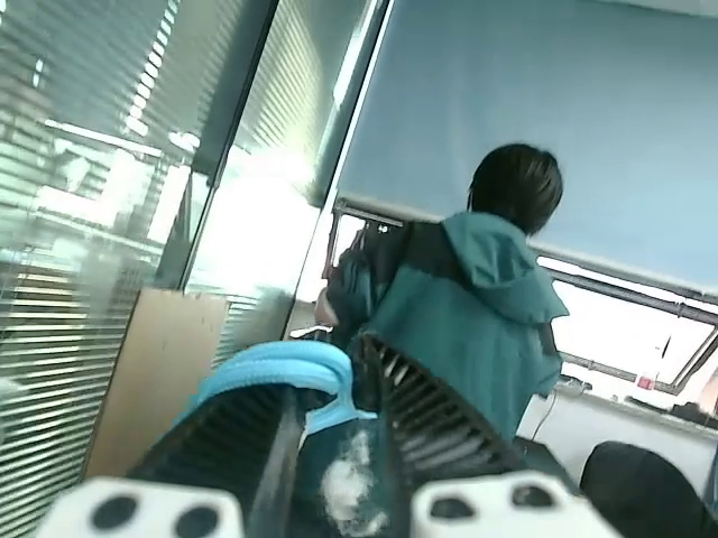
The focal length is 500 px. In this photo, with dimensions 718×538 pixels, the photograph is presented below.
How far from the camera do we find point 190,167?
3.841 feet

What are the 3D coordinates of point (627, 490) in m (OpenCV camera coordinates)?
(0.977, 0.840, 1.923)

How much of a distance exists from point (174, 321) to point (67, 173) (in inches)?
19.39

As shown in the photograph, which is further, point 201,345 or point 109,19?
point 201,345

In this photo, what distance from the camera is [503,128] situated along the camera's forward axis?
1.966 meters

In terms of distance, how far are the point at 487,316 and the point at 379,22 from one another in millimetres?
1498

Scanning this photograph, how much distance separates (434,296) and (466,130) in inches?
47.46

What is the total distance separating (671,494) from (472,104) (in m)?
1.677

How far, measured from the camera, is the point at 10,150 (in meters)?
0.757

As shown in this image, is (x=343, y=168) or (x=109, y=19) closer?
(x=109, y=19)

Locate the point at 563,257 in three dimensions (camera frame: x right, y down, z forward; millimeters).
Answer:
(742, -47, 1942)

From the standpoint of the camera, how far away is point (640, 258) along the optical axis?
6.150ft

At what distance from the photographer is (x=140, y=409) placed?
4.021ft

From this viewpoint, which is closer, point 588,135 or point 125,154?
point 125,154

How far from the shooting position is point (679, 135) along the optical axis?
1828 mm

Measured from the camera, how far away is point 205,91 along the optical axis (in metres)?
1.139

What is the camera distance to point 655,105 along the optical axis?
6.028ft
